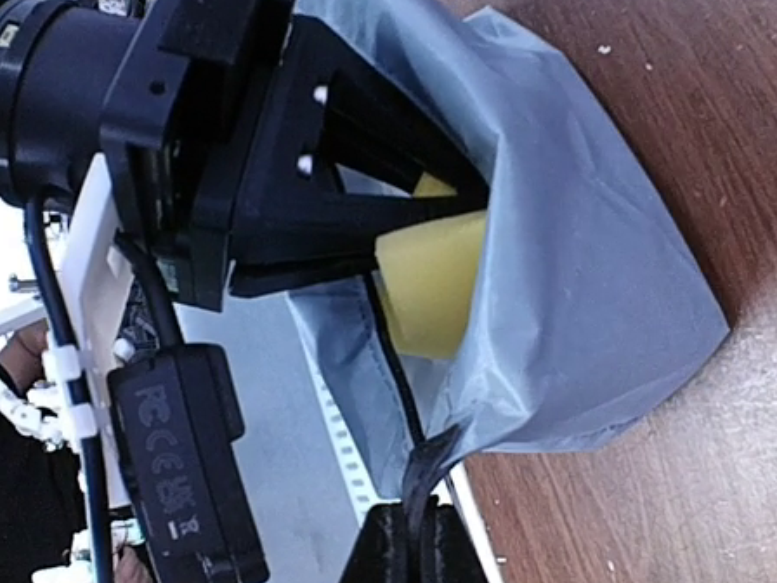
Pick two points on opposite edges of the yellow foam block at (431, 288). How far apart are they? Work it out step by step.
Physical span ≈ 3.1 cm
Edge pixels: (431, 222), (431, 358)
Apparent span = 358 - 222 = 136 px
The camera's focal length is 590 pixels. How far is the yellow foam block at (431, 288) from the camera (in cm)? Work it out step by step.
Depth = focal length × physical span / apparent span = 590 × 3.1 / 136 = 13.4 cm
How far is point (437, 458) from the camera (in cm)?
8.9
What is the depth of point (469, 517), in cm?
26.5
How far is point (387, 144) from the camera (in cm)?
16.7
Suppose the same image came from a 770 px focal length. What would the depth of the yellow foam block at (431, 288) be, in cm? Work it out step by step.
Depth = focal length × physical span / apparent span = 770 × 3.1 / 136 = 17.6 cm
